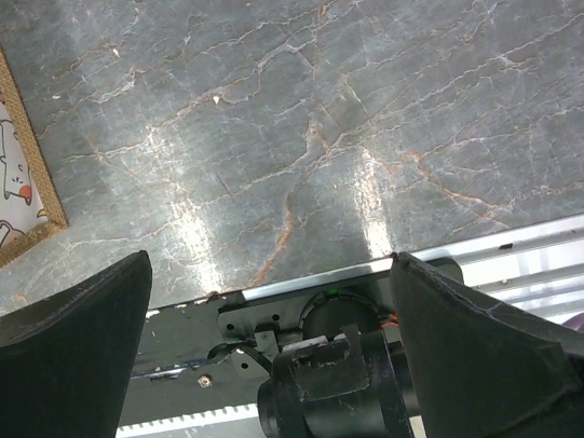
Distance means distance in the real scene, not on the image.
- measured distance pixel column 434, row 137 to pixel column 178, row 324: 0.258 m
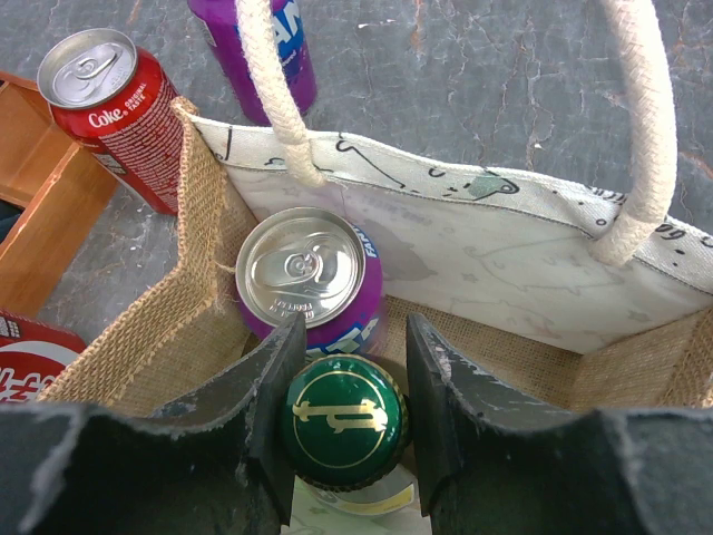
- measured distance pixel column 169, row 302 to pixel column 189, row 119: 0.066 m
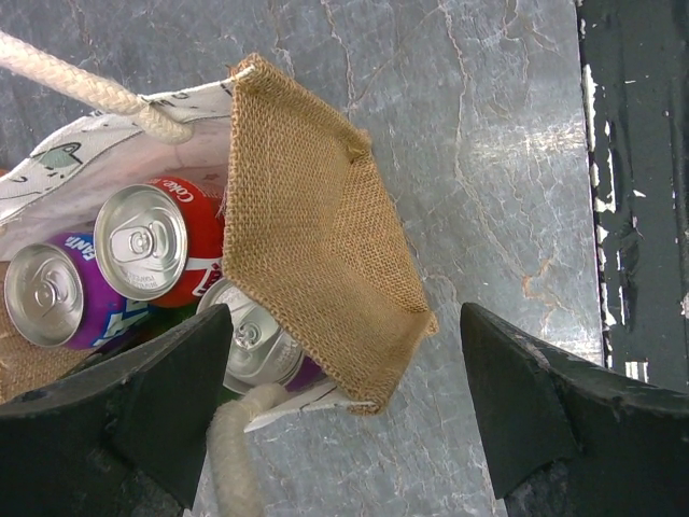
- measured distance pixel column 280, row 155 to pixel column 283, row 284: 0.050 m
